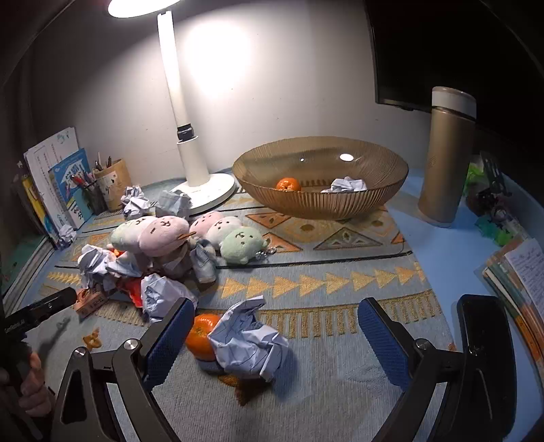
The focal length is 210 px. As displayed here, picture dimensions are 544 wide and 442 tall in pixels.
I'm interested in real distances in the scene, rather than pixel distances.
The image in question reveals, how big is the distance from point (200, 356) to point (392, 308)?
17.4 cm

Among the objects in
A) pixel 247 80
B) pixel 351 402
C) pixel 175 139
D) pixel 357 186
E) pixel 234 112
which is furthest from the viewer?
pixel 175 139

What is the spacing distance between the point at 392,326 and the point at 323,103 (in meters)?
0.432

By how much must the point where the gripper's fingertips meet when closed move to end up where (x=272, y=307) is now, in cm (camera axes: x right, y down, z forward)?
(-0.4, 2.6, 6.2)

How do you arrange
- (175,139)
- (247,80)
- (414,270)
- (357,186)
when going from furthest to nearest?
(175,139), (247,80), (357,186), (414,270)

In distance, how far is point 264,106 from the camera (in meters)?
0.373

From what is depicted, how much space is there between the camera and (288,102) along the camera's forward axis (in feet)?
1.196

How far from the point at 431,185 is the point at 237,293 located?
29.7 centimetres

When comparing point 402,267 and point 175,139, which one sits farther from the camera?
point 175,139

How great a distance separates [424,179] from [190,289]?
355mm

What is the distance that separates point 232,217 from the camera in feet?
0.886

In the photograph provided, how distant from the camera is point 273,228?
287mm

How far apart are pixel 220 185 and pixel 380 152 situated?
309 mm

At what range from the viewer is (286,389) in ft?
0.422

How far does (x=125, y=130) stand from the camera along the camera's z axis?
39.0cm

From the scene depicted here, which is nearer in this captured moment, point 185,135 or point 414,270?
point 414,270

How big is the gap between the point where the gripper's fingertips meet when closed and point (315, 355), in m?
0.066

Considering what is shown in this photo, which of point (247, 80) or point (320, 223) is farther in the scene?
point (247, 80)

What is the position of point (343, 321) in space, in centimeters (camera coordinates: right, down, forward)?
(6.0, 7.1, 16.8)

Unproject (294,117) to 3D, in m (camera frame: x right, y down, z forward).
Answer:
(0.041, -0.258, 0.385)

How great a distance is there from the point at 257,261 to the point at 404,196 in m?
0.285

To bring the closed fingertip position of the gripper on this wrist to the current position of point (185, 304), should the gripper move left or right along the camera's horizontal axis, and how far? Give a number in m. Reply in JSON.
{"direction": "left", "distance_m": 0.048}

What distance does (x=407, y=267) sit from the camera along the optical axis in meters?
0.201

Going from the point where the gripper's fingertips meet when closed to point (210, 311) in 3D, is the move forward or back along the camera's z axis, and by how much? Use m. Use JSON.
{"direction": "forward", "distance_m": 0.063}

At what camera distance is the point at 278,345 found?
0.425ft

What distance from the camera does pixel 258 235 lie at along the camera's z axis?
9.48 inches

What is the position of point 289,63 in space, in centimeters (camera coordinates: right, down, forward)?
(2.9, -35.5, 30.7)
